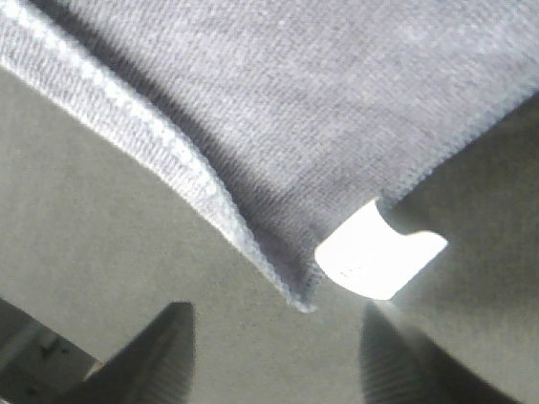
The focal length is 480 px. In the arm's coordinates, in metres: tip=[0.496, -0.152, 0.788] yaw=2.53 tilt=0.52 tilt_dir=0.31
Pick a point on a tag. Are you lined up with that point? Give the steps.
Tag: pixel (366, 257)
Going straight down, the gripper lands at: (309, 249)
Offset right in the image ≈ 0.017 m
Offset up in the image ≈ 0.004 m
Image right, in the arm's axes = (cos(yaw), sin(yaw)) = (cos(2.53), sin(2.53)) = (-0.819, 0.574)
Image up, in the arm's axes = (-sin(yaw), cos(yaw)) = (-0.574, -0.819)
Move = offset right × image right + offset up × image up = 0.017 × (-0.819, 0.574) + 0.004 × (-0.574, -0.819) = (-0.016, 0.006) m
Goal = tip + move = (0.496, -0.152) + (-0.016, 0.006) = (0.480, -0.146) m
Distance to move = √((-0.016)² + 0.006²) = 0.017 m
Lined up (within 0.02 m)? 0.017 < 0.02, so yes
